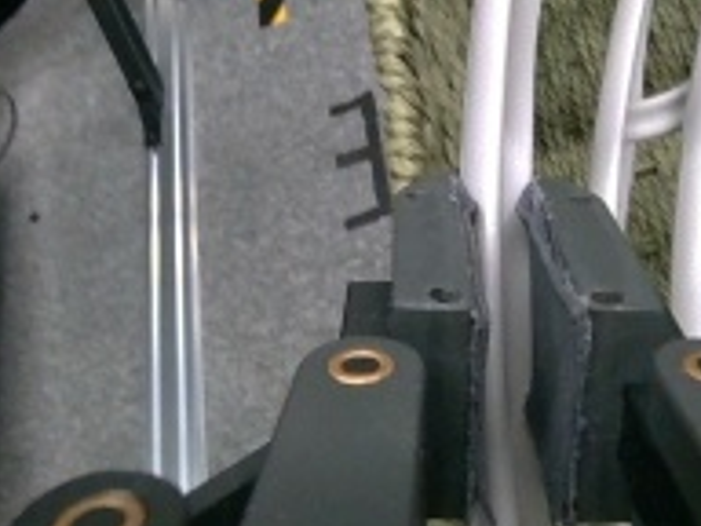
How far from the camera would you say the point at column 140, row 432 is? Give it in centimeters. Looking through the camera, the point at column 140, row 432 is about 105.7 cm away.
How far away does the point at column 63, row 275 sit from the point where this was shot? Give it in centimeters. Relative to the camera, the point at column 63, row 275 sits at a depth of 120.2 cm.
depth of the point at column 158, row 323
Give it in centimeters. Seen from the camera, the point at column 158, row 323 lies at a depth of 109.8 cm.
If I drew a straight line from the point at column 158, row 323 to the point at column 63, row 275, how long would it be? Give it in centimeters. Measured in 3D, the distance from the point at column 158, row 323 to the point at column 63, row 275 is 20.3 cm.
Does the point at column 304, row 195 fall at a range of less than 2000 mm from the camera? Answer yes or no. Yes.
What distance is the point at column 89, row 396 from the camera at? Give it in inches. The depth of the point at column 89, row 396 is 43.7 in.
